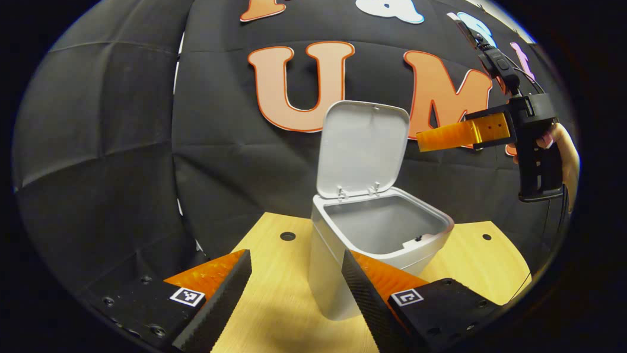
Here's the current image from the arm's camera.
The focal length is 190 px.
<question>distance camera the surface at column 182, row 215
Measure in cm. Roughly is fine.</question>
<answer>Somewhere near 70cm.</answer>
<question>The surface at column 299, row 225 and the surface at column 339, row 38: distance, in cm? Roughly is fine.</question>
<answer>My estimate is 78cm.</answer>
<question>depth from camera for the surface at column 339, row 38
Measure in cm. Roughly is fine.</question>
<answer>42cm.</answer>
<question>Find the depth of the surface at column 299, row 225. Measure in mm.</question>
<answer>Roughly 751mm from the viewpoint.</answer>
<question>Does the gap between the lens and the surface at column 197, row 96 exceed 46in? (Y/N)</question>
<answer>N</answer>
